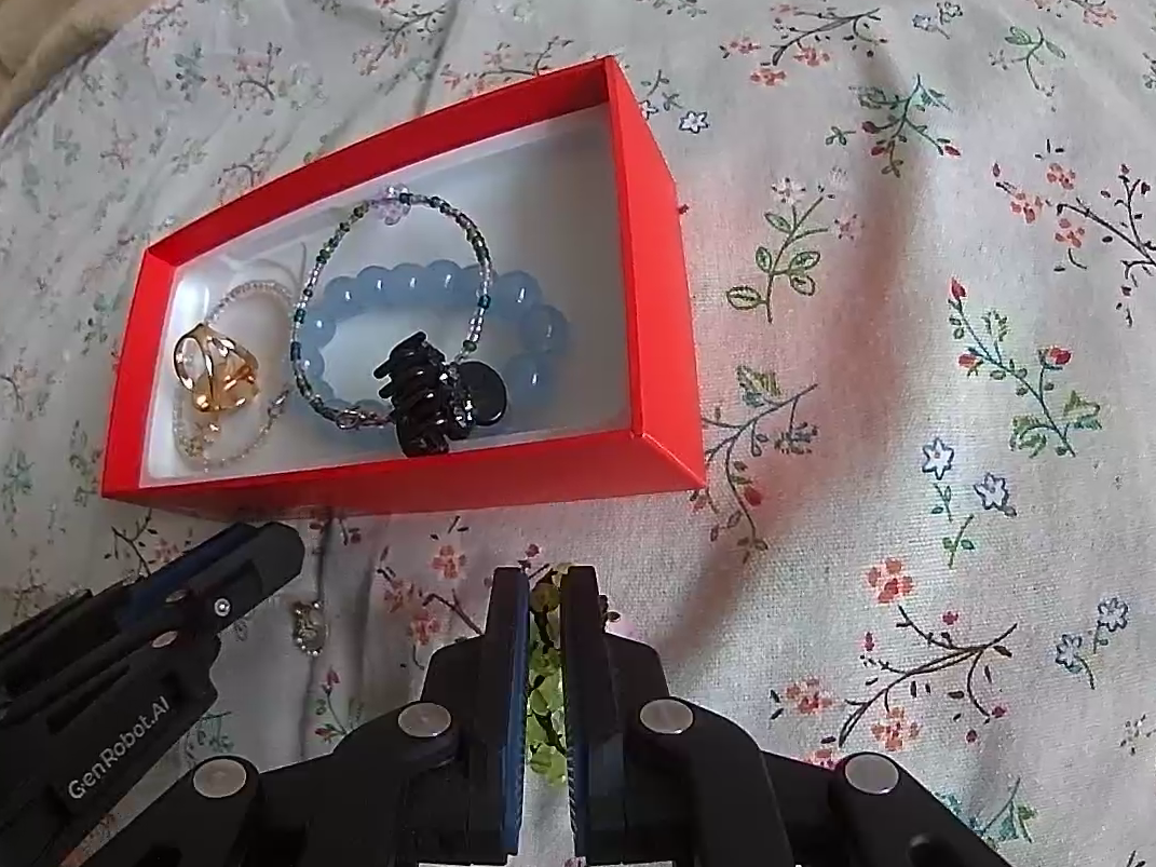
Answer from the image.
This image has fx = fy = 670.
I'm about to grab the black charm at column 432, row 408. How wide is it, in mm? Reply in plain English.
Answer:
The width across the black charm at column 432, row 408 works out to 14mm.
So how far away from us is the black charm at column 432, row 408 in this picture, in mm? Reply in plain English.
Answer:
From where the picture was taken, the black charm at column 432, row 408 is about 127mm away.
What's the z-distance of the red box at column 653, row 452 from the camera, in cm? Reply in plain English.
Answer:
Looking through the camera, the red box at column 653, row 452 is about 12.5cm away.
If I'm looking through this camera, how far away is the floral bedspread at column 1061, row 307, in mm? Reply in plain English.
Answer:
The floral bedspread at column 1061, row 307 has a depth from the camera of 135mm.
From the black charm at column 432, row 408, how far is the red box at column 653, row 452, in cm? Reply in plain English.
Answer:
The distance of the black charm at column 432, row 408 from the red box at column 653, row 452 is about 4.3cm.
